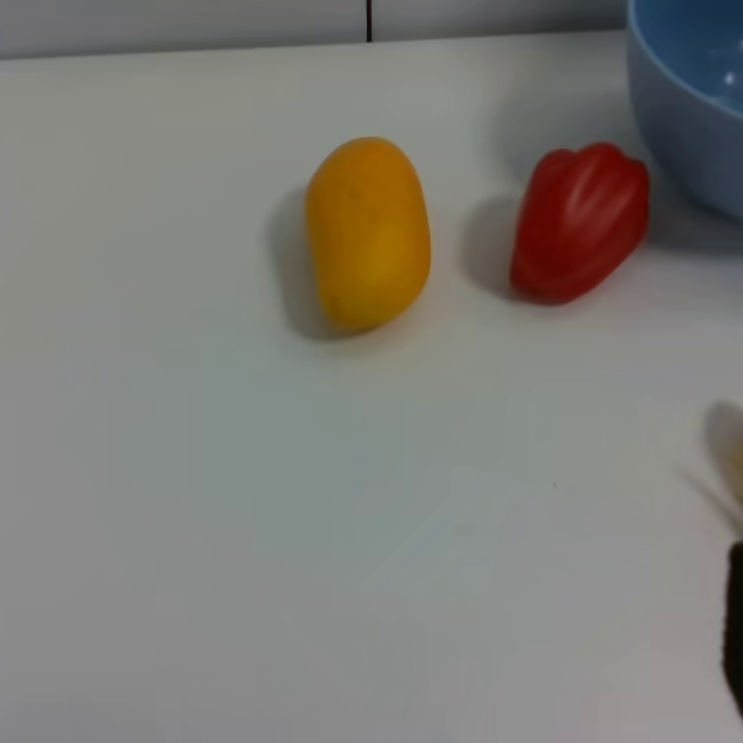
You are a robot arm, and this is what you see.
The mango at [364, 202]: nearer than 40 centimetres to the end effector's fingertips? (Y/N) Y
